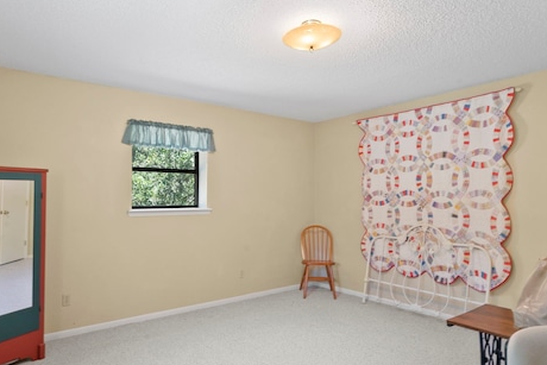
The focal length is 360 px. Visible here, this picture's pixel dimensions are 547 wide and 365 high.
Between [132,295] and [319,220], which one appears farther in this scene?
[319,220]

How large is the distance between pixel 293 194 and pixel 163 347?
9.00ft

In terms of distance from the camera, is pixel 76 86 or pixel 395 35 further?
pixel 76 86

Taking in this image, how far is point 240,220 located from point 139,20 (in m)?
2.80

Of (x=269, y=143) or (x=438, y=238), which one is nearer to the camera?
(x=438, y=238)

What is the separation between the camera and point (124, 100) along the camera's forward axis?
11.8ft

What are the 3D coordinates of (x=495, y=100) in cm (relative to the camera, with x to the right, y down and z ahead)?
(208, -77, 364)

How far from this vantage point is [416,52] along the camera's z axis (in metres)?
2.89

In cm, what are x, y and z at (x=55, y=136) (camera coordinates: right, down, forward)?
(-199, -42, 316)

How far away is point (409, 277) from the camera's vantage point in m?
4.25

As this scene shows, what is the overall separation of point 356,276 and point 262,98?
2577mm

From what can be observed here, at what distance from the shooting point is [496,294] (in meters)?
3.65

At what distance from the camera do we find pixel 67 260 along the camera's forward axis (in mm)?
3182

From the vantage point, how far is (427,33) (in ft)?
8.40

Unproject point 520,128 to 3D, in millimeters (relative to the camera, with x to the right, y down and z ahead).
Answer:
(2246, -487, 3537)

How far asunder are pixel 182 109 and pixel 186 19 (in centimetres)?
189

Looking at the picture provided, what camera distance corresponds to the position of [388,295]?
447cm

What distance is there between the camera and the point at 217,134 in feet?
14.2

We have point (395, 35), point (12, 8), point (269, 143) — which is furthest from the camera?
point (269, 143)

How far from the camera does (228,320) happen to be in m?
3.73

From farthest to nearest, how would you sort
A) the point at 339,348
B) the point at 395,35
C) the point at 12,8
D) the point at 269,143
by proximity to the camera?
the point at 269,143, the point at 339,348, the point at 395,35, the point at 12,8

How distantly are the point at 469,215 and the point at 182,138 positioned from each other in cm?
307

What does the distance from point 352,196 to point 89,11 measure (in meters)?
3.71
